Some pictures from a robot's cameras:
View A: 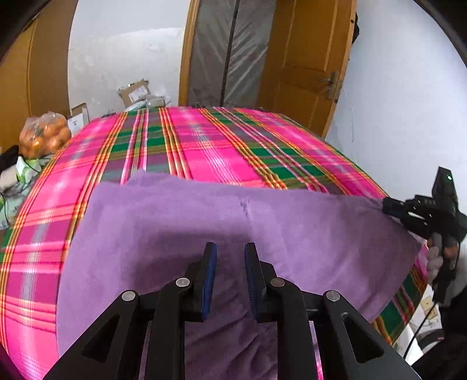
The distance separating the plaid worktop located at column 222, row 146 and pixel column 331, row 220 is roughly 9.3 inches.
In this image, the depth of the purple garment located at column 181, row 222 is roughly 5.7 inches.
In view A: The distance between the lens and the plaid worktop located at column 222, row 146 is 13.3 inches.
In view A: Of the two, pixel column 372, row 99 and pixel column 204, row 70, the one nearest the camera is pixel column 372, row 99.
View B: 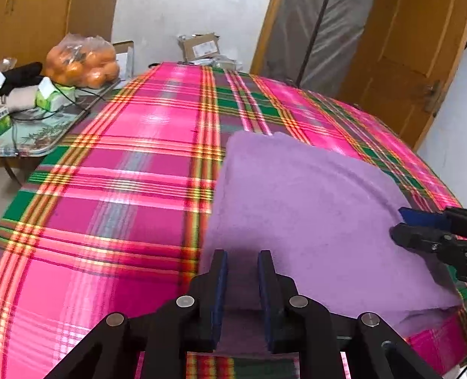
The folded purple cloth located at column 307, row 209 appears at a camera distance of 6.3 inches.
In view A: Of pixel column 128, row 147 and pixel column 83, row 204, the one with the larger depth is pixel column 128, row 147.
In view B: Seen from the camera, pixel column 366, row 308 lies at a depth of 4.4 inches.
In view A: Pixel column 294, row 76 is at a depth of 41.3 inches.
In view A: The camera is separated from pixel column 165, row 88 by 43.7 inches.
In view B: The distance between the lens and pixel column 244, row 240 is 5.3 inches.
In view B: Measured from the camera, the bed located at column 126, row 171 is 8.0 inches away.
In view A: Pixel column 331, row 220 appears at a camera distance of 7.9 inches.
